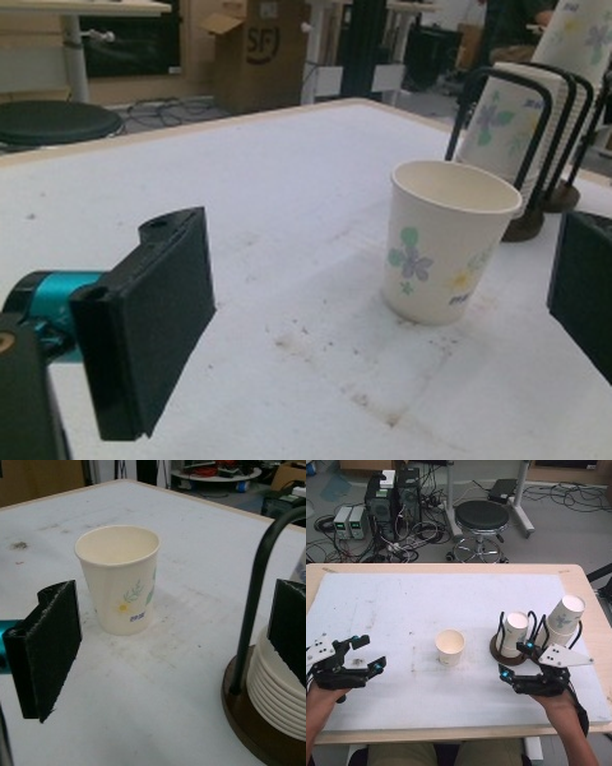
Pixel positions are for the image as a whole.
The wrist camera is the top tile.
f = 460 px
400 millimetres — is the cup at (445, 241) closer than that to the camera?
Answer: Yes.
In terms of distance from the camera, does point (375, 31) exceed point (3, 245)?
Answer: Yes.
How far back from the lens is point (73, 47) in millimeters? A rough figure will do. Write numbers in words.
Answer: One thousand seven hundred ninety-seven millimetres.
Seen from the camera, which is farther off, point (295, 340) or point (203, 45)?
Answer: Point (203, 45).
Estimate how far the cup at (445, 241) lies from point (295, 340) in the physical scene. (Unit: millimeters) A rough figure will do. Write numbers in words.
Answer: Ninety-six millimetres.
